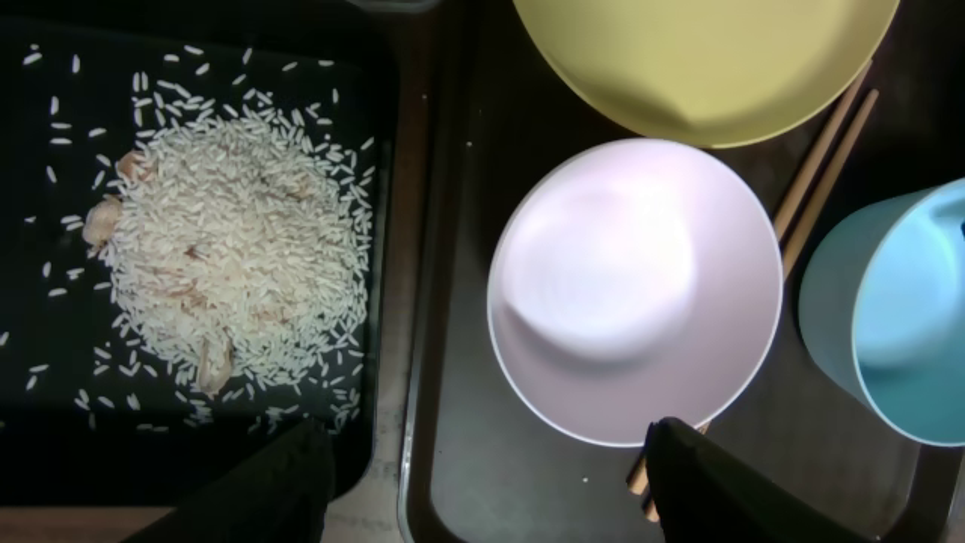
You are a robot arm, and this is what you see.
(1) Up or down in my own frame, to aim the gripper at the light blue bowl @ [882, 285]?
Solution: Down.
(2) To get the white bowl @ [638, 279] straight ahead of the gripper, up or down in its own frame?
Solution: Down.
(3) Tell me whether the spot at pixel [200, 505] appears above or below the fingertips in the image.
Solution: Below.
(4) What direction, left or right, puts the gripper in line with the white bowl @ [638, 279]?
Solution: Right.
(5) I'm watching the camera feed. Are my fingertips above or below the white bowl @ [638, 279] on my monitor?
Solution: Below.
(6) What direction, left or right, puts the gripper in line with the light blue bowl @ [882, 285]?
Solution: Right.
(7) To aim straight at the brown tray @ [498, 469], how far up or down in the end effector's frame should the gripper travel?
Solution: 4.7 inches down.
